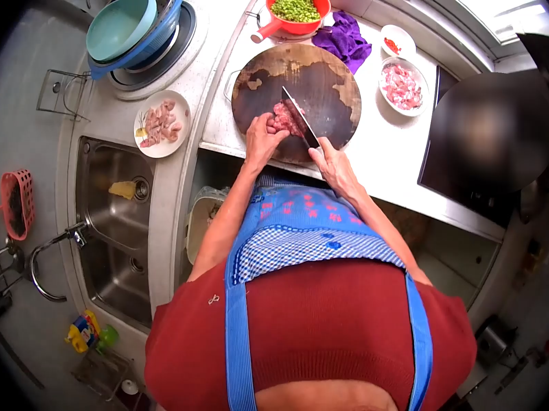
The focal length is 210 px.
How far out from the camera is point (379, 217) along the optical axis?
35.5 centimetres

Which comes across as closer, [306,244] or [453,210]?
[306,244]

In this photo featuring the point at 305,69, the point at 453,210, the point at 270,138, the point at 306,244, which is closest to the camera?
the point at 306,244

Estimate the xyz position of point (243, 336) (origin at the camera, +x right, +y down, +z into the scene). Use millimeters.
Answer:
(-28, 114, 156)

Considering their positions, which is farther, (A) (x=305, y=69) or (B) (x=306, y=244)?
(A) (x=305, y=69)

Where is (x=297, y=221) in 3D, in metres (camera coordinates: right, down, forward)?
(0.032, 0.022, 0.292)

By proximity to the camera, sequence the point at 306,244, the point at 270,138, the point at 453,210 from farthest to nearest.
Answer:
the point at 453,210 > the point at 270,138 > the point at 306,244

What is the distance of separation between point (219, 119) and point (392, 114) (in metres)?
0.483

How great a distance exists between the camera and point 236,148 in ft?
1.730

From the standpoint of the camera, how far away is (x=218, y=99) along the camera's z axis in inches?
19.64

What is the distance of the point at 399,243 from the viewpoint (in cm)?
34.4

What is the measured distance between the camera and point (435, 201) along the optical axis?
554mm

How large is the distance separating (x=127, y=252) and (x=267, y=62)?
84.6 centimetres

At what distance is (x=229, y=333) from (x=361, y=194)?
31.8 cm

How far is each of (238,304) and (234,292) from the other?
0.049 feet

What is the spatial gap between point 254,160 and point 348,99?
295 mm

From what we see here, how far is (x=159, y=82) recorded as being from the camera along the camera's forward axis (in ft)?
1.392

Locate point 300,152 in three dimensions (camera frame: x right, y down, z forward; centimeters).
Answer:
(6.4, -13.3, 51.6)

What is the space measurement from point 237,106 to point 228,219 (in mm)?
282

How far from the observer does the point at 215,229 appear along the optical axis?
36.7 centimetres

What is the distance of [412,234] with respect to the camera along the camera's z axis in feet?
4.920

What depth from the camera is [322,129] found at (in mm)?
478
